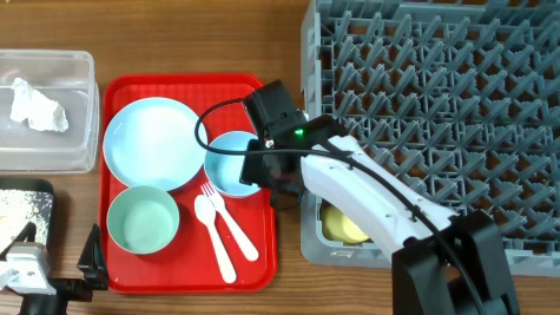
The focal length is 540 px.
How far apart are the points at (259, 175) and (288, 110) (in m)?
0.141
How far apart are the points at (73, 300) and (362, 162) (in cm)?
41.6
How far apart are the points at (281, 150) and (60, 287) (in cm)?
32.1
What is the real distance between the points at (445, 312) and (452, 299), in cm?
2.9
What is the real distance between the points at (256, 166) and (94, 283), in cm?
28.8
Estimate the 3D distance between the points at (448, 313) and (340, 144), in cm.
21.6
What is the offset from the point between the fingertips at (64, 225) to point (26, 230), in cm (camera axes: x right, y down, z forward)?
-5.0, 0.6, -0.7
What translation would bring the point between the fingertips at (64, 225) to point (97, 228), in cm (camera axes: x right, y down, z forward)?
4.9, 0.3, -1.5
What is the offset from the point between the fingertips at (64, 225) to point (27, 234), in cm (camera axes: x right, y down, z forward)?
-5.0, 1.1, -0.3
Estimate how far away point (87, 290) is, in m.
0.720
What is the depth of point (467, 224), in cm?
46.5
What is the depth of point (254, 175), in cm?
79.8
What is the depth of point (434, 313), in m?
0.459
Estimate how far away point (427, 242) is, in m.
0.470
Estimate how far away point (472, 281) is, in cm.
49.2
